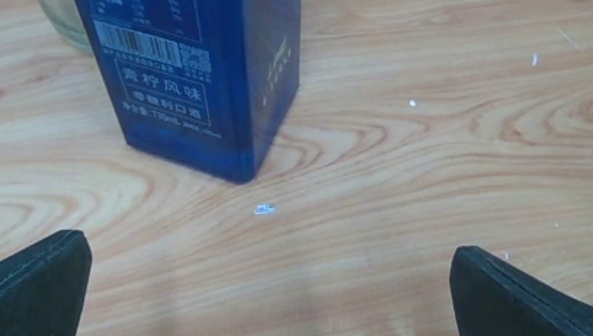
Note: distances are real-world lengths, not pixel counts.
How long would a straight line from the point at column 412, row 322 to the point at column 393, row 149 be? 75 mm
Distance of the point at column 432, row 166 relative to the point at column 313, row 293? 74 mm
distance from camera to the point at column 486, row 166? 261 mm
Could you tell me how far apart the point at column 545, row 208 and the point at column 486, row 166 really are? 28 mm
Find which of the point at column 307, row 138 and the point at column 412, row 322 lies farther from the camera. the point at column 307, row 138
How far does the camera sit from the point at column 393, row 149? 265 mm
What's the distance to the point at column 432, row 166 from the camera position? 260 mm
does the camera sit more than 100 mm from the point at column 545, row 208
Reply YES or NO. YES
